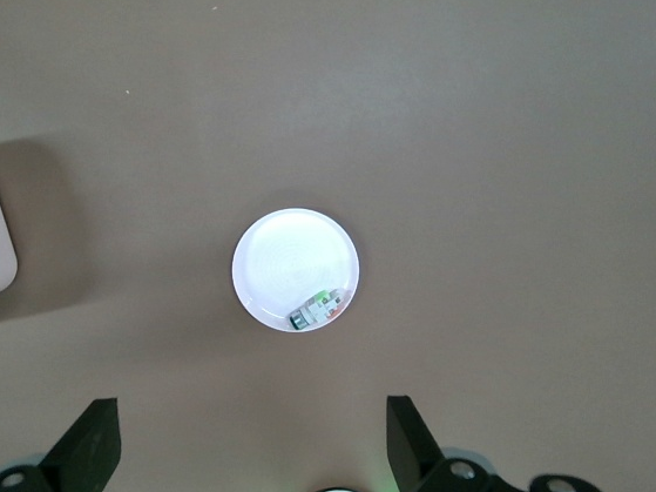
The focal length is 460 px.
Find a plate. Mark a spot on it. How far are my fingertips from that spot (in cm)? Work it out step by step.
Where the fingertips would meet: pixel (252, 405), depth: about 16.4 cm
Plate: pixel (295, 255), depth: about 66.9 cm
Forward = object depth - fingertip depth = 66.9 - 16.4 = 50.5 cm
Right of the fingertips: about 2.9 cm
Down from the fingertips: about -3.8 cm
Straight-line distance = sqrt(forward^2 + right^2 + down^2) = sqrt(50.5^2 + 2.9^2 + (-3.8)^2) = 50.7 cm
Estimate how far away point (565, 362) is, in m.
0.695
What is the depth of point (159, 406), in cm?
71.9
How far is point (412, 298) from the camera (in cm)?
68.2
